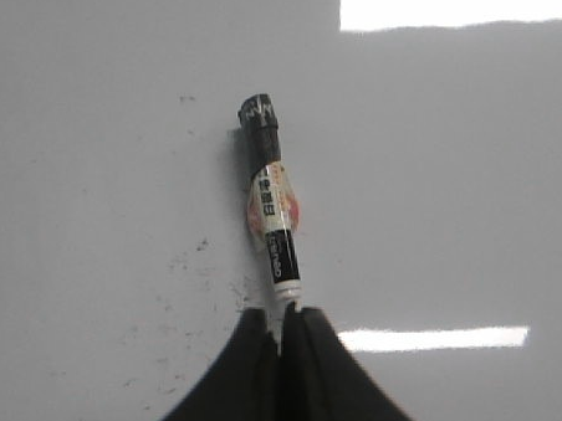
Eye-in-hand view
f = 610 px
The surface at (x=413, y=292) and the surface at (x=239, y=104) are 15 cm apart.
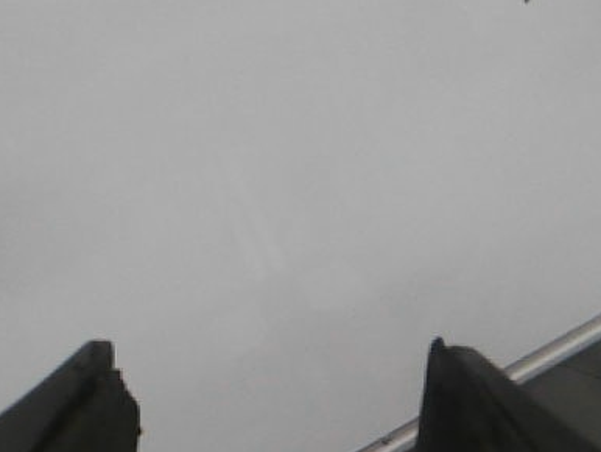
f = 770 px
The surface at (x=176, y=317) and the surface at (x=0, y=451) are 29 cm apart.
